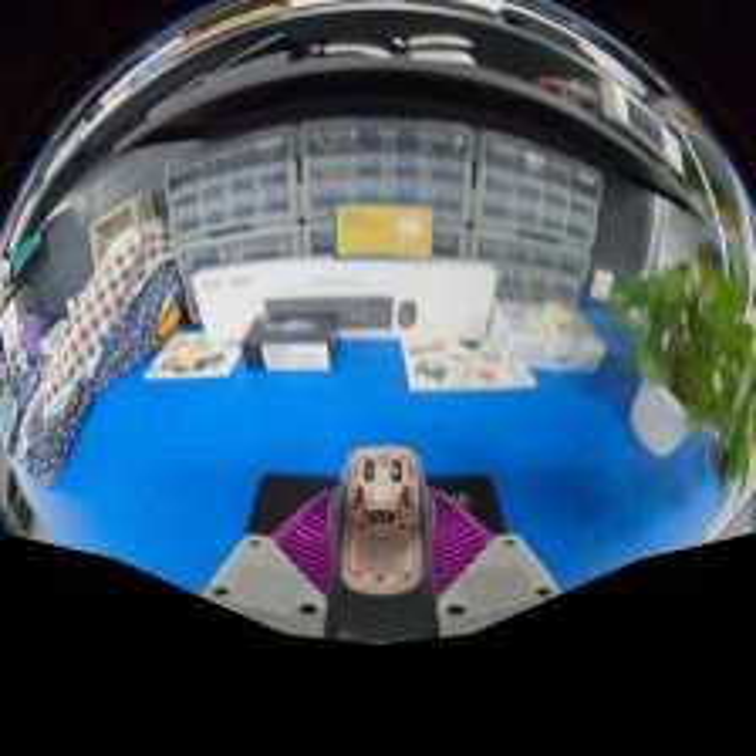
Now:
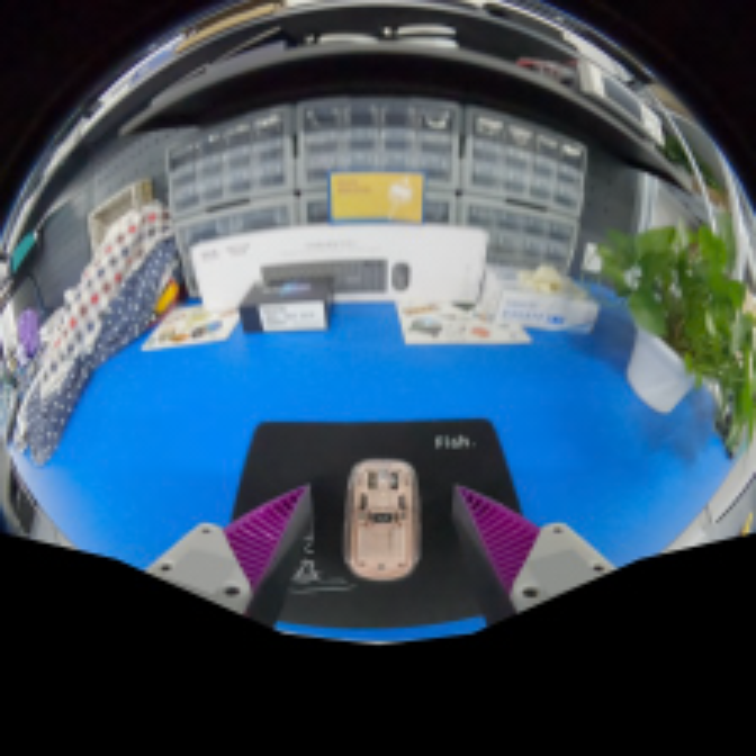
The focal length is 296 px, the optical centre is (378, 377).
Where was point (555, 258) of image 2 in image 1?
[564, 290]
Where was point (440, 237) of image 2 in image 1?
[448, 274]
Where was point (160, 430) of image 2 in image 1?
[165, 470]
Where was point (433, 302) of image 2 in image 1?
[439, 339]
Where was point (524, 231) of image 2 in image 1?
[535, 264]
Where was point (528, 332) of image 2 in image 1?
[533, 374]
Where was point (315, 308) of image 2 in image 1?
[319, 350]
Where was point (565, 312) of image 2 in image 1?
[572, 352]
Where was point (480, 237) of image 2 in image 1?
[490, 275]
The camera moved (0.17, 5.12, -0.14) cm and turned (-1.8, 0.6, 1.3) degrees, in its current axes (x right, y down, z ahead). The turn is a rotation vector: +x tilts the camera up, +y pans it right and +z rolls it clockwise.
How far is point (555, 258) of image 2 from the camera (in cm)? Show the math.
In image 1: (564, 290)
Lens distortion: too large to triangulate
Estimated depth ≈ 53.1 cm
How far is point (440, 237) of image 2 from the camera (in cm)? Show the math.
In image 1: (448, 274)
Lens distortion: too large to triangulate
Estimated depth ≈ 45.2 cm
